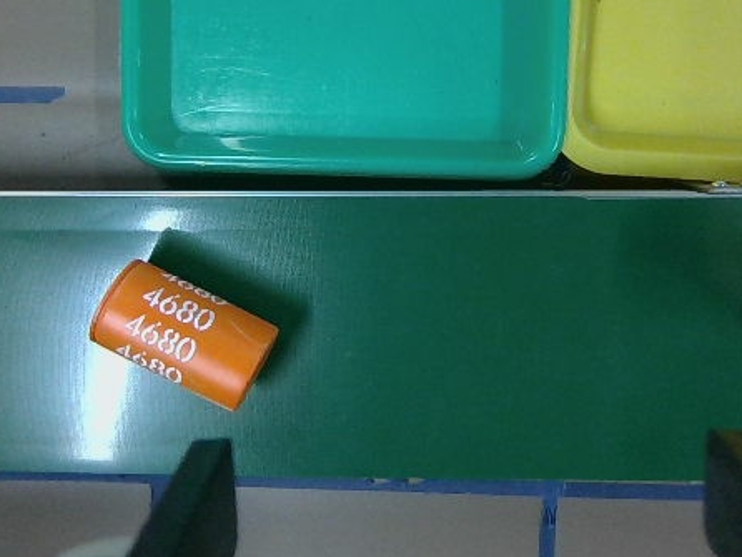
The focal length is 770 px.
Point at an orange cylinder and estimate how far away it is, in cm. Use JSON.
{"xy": [177, 330], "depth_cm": 37.4}
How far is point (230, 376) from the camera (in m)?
0.372
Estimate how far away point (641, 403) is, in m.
0.396
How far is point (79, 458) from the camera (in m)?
0.412
